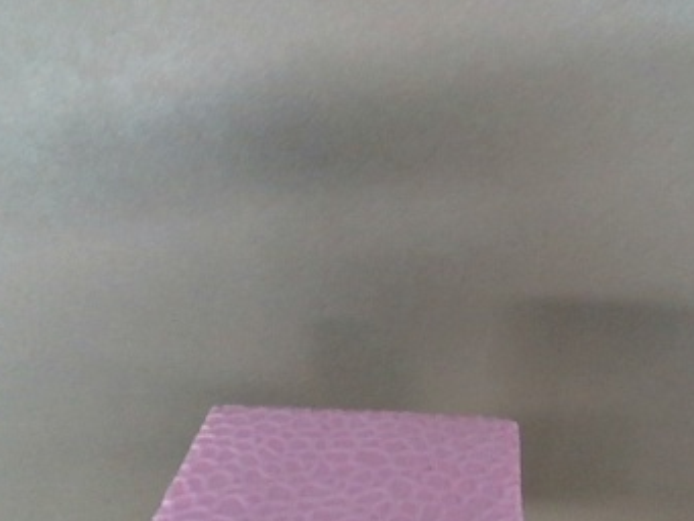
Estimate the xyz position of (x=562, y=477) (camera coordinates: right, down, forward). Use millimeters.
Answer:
(62, 63, 221)

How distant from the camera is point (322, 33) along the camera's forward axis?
21.0cm

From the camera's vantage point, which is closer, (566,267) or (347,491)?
(347,491)

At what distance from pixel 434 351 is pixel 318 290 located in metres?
0.038

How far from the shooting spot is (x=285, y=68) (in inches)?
8.49

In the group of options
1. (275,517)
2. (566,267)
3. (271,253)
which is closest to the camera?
(275,517)

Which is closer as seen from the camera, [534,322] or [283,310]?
[534,322]

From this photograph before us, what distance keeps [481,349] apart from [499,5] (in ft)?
0.297

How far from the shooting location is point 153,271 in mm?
247

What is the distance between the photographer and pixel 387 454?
0.464 ft

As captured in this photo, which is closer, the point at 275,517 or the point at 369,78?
the point at 275,517

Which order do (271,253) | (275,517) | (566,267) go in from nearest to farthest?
(275,517) < (566,267) < (271,253)

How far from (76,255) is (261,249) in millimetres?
64

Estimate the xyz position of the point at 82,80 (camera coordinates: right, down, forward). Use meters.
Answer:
(-0.076, -0.052, 0.237)

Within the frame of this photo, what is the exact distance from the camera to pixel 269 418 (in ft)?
0.501

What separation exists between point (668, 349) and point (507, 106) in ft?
0.249

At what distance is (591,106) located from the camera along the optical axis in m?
0.192

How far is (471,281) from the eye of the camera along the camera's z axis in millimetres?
214

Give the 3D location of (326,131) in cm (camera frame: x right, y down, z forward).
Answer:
(-0.5, -3.5, 21.6)

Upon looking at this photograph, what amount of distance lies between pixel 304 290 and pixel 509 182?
0.223 feet

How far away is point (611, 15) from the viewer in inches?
7.30

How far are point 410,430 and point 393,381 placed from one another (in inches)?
3.24

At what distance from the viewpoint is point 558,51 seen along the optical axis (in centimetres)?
19.1
